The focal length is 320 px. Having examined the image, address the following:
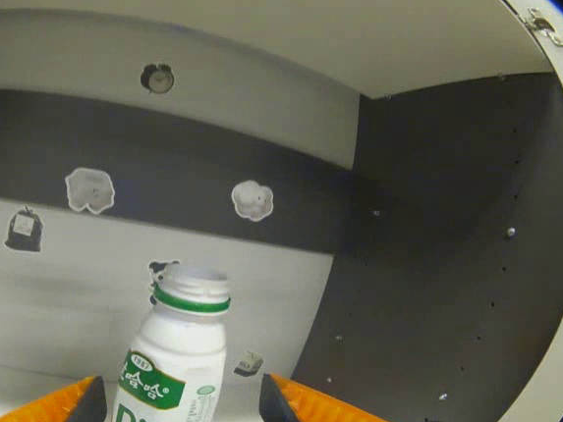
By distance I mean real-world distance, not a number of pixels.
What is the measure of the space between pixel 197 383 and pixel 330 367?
10.32 inches

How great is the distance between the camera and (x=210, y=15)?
247mm

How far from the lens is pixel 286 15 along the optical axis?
9.36 inches

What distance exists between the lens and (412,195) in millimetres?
307

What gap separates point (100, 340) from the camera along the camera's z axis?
25.3 cm

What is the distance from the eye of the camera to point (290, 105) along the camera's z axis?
0.342m

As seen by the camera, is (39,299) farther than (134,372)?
Yes

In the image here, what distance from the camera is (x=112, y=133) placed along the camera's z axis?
9.73 inches

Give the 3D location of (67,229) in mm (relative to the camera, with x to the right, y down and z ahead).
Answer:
(-188, 15, 231)

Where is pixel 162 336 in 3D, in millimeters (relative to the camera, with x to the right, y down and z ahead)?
(-50, 63, 120)

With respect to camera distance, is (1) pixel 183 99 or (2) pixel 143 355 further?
(1) pixel 183 99

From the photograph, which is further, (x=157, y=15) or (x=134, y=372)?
(x=157, y=15)

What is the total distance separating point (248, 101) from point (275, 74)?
0.184 feet

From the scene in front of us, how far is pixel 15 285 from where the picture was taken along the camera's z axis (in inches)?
8.07

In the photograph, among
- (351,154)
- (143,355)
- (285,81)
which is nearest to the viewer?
(143,355)

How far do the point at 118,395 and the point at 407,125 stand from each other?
0.378 meters

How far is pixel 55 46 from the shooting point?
0.672 ft

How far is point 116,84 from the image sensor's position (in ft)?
0.799

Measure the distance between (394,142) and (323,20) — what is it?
16.8 cm

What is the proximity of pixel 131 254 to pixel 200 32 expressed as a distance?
0.898ft

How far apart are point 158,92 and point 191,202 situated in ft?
0.418

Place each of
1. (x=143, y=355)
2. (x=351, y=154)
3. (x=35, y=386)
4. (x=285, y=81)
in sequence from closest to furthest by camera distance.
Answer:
(x=143, y=355), (x=35, y=386), (x=285, y=81), (x=351, y=154)

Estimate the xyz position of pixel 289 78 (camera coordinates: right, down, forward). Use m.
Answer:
(0.019, -0.174, 0.339)
